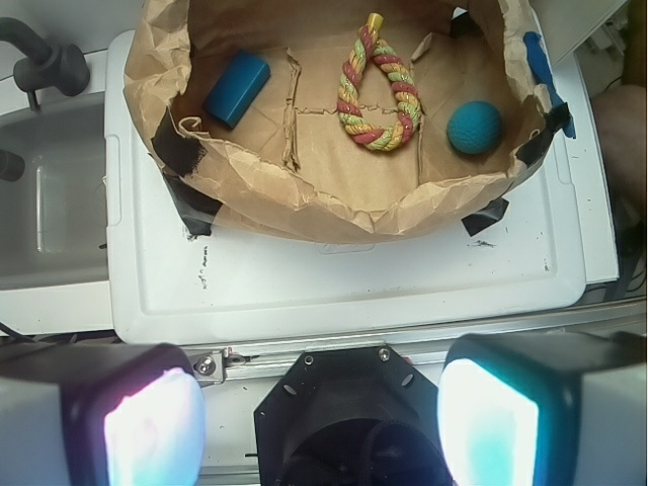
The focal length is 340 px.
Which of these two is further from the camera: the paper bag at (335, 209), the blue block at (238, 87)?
blue block
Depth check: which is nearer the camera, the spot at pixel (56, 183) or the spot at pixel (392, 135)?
spot at pixel (392, 135)
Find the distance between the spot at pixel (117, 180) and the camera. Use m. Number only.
0.292
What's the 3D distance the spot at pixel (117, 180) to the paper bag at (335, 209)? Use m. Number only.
0.230
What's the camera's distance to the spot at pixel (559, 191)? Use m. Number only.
0.281
